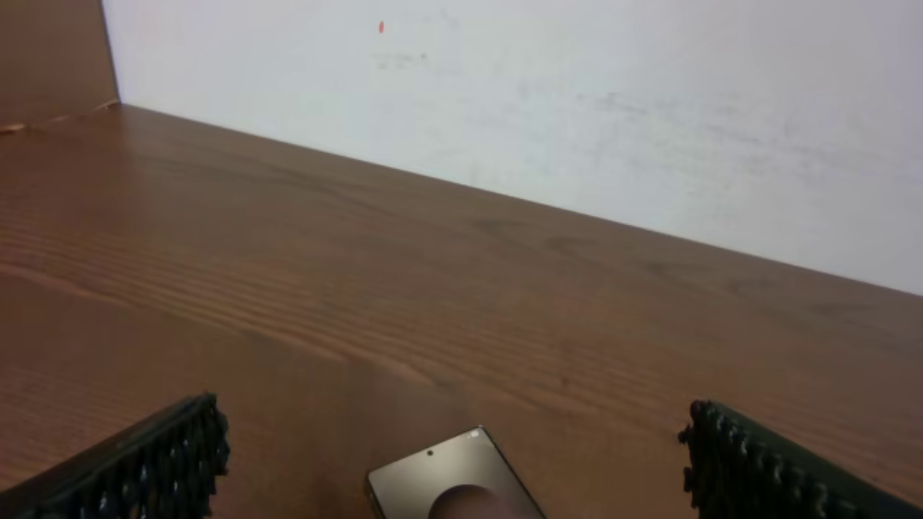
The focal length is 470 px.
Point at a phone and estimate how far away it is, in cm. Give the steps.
Pixel: (453, 482)
Endpoints: (369, 472), (514, 472)
Size in the image = 514 - 369 = 145 px
True size ≈ 8.0 cm
Distance from the camera = focal length × true size / size in the image = 470 × 8.0 / 145 = 25.9 cm
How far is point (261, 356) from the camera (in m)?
0.31
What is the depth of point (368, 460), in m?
0.27
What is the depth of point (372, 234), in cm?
47.4
